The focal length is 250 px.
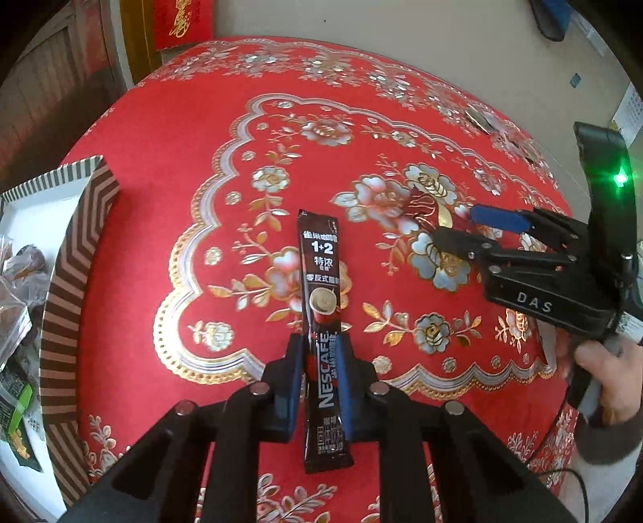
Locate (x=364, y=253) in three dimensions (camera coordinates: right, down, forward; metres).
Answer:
(0.030, -0.015, 0.157)

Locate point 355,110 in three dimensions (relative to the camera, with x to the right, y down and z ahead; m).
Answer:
(0.041, -0.183, 0.224)

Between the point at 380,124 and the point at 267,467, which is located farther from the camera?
the point at 380,124

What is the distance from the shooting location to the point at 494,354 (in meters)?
0.148

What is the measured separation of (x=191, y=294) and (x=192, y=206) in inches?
2.46

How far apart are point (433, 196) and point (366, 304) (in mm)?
123

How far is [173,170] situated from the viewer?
157mm

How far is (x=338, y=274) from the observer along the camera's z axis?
13.9 centimetres

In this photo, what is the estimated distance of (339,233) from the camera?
15.9 cm

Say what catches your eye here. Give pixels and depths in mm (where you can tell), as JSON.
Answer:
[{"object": "striped brown cardboard box", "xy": [76, 282]}, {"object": "red bar", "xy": [420, 205], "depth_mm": 179}, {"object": "dark brown Nescafe coffee stick", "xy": [322, 306], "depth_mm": 128}, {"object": "red flowered tablecloth", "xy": [169, 225], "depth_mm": 140}]

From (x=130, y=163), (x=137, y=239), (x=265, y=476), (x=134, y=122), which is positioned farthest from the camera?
(x=134, y=122)

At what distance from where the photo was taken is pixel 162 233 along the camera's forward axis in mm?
137

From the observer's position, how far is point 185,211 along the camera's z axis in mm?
146

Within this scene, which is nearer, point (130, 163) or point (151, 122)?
point (130, 163)

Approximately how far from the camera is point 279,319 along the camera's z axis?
0.133m

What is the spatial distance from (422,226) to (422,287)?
0.051 meters

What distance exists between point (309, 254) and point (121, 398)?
144mm

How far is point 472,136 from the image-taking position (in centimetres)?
26.9
